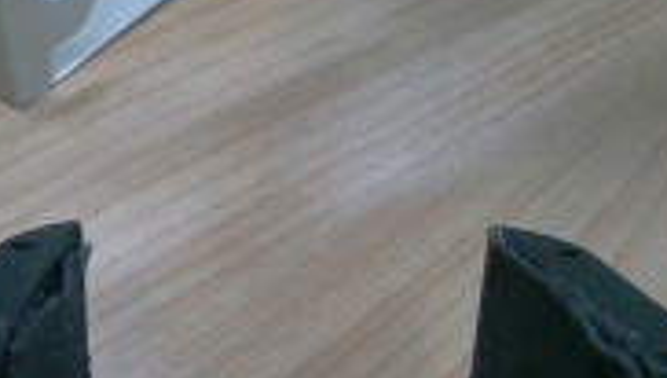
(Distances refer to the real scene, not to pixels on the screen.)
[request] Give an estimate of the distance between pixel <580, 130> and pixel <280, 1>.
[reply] Around 7.6 cm
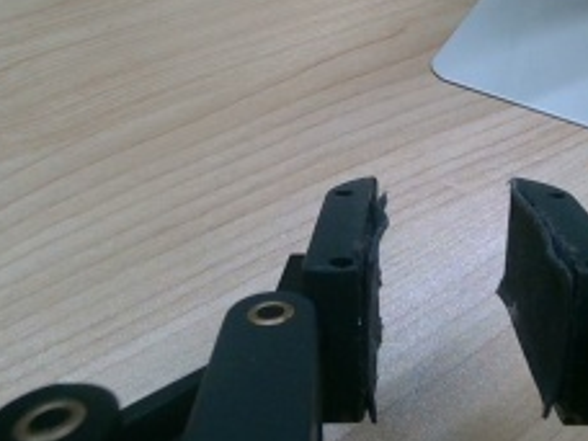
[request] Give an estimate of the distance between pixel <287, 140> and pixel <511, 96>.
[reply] Around 7.8 cm
